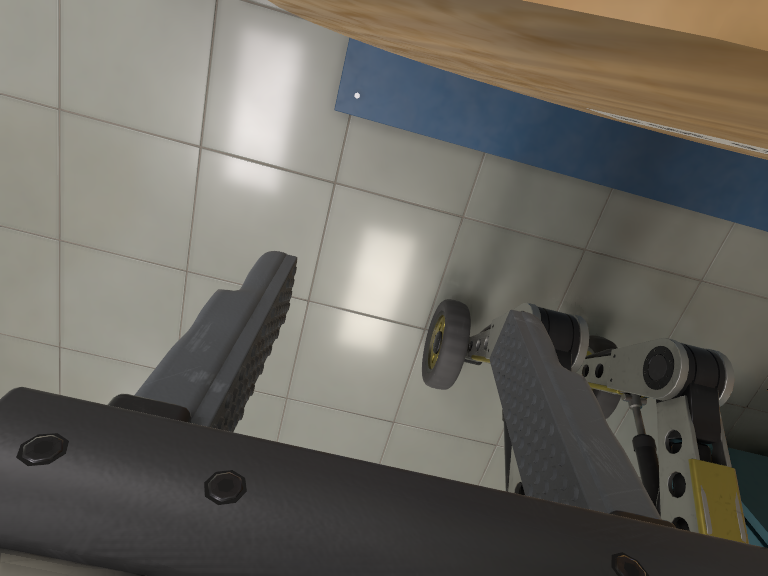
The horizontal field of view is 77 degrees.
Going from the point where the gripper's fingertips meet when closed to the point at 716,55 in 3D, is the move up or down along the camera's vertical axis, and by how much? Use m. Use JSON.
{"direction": "up", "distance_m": 0.058}

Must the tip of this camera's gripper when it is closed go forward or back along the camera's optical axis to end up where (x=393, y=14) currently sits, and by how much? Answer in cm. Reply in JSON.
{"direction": "forward", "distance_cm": 3.4}

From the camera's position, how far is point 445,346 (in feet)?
3.356

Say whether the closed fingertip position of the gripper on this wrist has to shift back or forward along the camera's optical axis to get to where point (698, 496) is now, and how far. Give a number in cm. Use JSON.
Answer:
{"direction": "forward", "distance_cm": 49.9}

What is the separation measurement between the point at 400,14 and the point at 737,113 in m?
0.135

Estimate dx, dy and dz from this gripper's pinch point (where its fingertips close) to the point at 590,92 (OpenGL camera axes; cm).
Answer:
(11.1, 11.6, -11.7)

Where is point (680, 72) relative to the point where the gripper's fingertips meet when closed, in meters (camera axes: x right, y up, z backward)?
(0.080, 0.068, 0.015)

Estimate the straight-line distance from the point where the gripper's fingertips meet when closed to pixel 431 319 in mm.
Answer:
1074

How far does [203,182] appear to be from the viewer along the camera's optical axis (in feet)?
3.578

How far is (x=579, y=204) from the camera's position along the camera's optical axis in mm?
1097

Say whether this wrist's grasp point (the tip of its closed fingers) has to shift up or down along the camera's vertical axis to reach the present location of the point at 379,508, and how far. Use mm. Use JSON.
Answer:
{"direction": "down", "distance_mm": 20}

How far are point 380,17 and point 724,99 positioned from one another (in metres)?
0.135

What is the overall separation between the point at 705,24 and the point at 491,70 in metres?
0.238

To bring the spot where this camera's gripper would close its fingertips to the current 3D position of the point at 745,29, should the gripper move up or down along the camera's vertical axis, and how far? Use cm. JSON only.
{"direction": "up", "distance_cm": 5.6}

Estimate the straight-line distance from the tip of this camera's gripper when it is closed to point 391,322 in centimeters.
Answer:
107.3

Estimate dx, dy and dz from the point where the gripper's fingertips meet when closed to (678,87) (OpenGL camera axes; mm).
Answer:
(96, 75, -12)

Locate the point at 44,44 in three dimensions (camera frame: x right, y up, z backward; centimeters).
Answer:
(-69.3, 49.7, -98.4)

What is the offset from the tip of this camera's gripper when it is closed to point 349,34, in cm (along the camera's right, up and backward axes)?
(-3.0, 19.4, -20.4)

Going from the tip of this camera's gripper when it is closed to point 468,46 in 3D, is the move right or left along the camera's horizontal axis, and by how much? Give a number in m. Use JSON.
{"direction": "right", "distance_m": 0.034}

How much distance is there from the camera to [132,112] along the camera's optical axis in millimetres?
1034
